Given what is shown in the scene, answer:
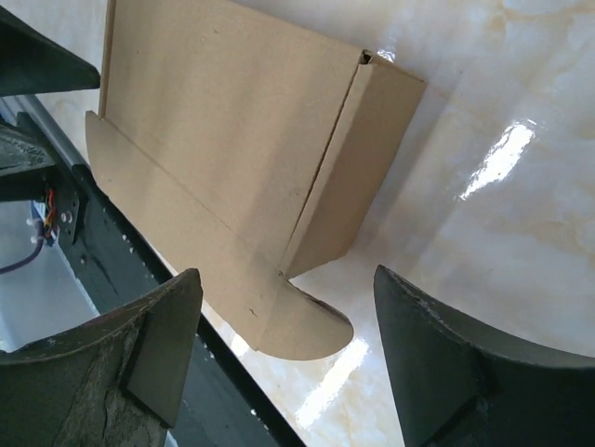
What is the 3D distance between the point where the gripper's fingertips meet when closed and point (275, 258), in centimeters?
1.2

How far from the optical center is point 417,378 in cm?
10.0

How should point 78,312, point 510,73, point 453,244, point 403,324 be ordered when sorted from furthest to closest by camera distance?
point 78,312 > point 453,244 > point 510,73 > point 403,324

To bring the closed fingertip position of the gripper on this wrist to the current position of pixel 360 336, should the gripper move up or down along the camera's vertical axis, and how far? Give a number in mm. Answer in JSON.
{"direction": "down", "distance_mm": 39}

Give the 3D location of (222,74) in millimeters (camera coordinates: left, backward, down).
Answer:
(33, -159, -67)

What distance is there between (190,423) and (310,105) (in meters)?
0.295

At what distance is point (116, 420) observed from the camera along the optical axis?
77 millimetres

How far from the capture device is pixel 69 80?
0.804 ft

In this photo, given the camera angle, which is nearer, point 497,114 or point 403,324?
point 403,324

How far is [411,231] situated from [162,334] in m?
0.117

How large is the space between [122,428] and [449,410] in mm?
73

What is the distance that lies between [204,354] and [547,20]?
0.289 m

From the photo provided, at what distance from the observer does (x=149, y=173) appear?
21.1 centimetres

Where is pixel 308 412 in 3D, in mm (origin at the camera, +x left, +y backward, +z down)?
(-7, -230, 118)

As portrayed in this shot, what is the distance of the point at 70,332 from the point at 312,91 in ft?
0.345

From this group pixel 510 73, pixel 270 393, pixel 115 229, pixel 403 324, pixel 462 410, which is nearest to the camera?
pixel 462 410

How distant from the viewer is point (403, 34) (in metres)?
0.160

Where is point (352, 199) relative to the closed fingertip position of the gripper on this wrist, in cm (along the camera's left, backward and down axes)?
(-2.8, -1.1, -3.2)

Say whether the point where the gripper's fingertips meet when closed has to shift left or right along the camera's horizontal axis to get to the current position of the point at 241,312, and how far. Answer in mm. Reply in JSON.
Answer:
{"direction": "left", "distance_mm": 24}

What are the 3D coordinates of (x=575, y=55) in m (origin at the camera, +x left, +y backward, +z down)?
(-0.096, -0.125, -0.059)

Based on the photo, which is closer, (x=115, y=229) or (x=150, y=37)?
(x=150, y=37)

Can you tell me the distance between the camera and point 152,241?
0.223 meters

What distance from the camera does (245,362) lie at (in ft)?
0.861

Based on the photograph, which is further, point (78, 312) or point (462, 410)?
point (78, 312)

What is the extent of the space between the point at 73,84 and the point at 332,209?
0.702 ft

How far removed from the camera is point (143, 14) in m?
0.190

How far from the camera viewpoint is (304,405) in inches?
9.12
